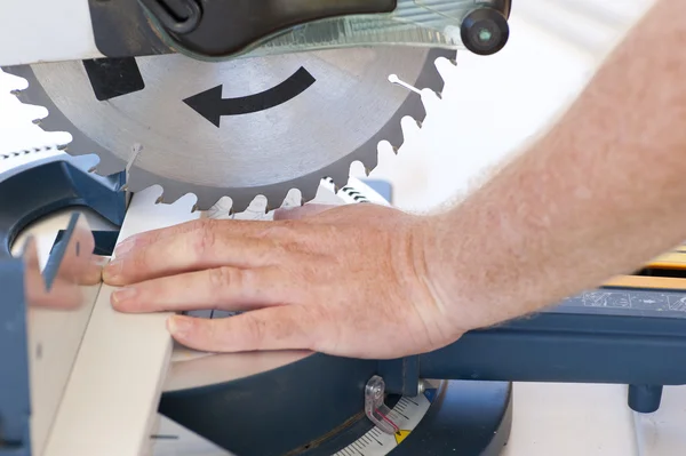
(1) Hey, how wide's the black plastic cap?
[A] 13 mm [B] 45 mm [C] 24 mm [D] 7 mm
Solution: C
(2) Using depth, how far is the black plastic cap at (485, 31) from the circular saw blade at (239, 119)?
[A] 62 mm [B] 94 mm [C] 218 mm [D] 143 mm
Solution: D
